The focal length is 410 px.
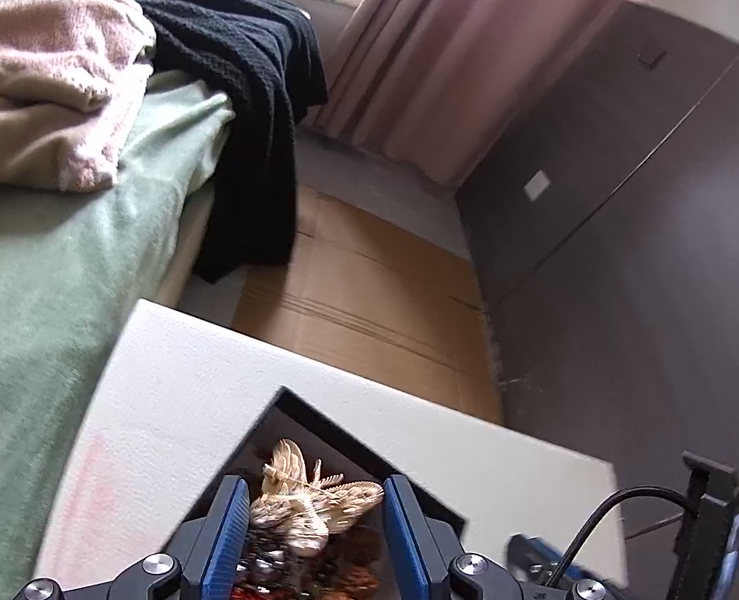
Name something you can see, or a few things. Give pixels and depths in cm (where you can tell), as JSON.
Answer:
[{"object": "black box", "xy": [332, 434], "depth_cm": 15.8}, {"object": "table", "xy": [176, 396], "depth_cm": 18.3}, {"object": "gold moth-shaped brooch", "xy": [309, 503], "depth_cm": 11.3}, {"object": "grey cabinet", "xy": [677, 216]}, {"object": "black knit throw", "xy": [249, 115], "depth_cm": 49.0}]

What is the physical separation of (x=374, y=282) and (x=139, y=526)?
0.937 meters

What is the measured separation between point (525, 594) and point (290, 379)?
180mm

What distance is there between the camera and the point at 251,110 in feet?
1.603

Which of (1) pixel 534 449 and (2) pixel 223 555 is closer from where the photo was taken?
(2) pixel 223 555

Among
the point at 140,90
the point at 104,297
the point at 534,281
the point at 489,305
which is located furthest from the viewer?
the point at 489,305

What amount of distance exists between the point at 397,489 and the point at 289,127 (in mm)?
638

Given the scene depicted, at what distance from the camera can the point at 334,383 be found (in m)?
0.240

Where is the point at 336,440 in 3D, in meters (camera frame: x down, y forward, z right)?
(0.056, 0.158, -0.013)

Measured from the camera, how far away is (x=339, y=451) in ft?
0.524

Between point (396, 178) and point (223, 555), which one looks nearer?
point (223, 555)

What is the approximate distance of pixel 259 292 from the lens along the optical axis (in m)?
0.844

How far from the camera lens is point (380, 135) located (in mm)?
1435

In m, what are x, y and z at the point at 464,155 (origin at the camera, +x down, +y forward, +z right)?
(-0.553, 1.465, 0.364)

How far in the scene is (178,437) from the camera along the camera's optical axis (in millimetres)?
171

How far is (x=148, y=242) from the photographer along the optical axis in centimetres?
26.3

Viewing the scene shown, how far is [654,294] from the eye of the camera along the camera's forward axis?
70.0cm

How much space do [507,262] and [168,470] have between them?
1.180 metres
